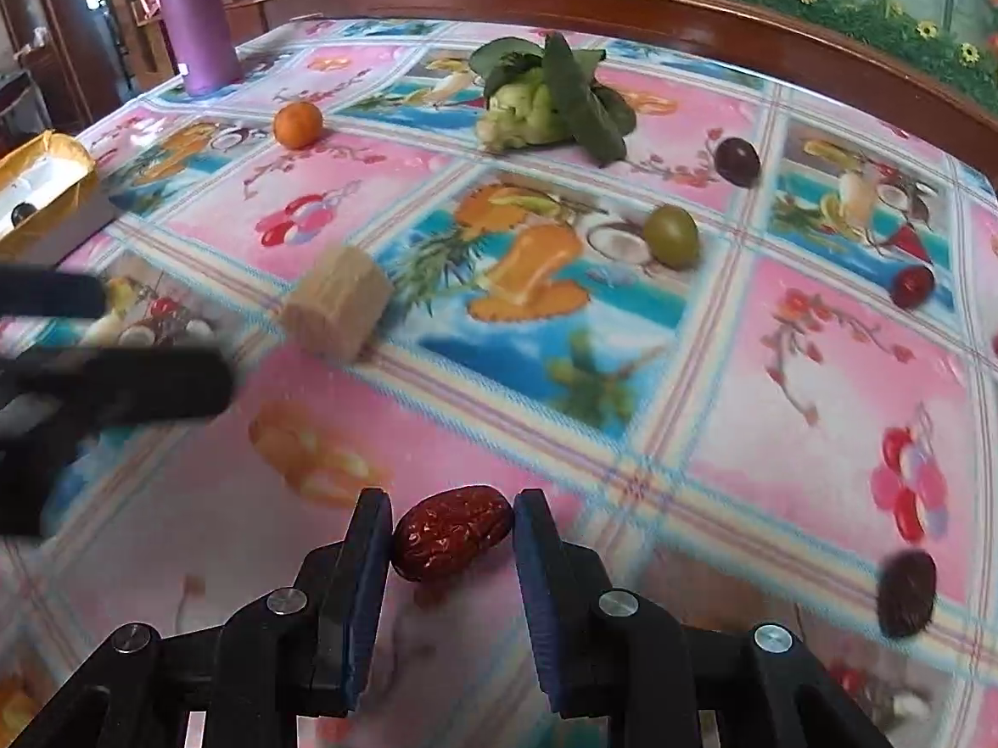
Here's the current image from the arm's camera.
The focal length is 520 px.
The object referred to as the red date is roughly 31 mm long.
